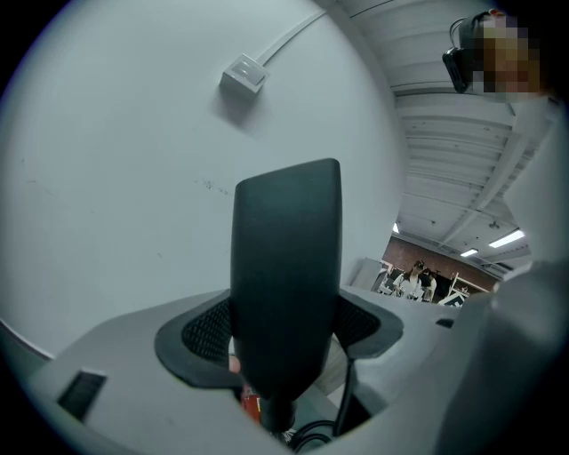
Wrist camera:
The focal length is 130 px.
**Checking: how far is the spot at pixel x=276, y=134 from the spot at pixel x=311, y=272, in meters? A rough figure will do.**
0.36 m

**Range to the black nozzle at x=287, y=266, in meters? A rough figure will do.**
0.08 m

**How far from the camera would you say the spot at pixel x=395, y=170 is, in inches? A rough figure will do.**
40 in

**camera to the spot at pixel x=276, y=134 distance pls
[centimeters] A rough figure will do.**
32 cm

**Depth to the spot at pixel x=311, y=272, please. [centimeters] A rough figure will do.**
8 cm

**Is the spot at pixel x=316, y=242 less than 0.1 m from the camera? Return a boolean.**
true

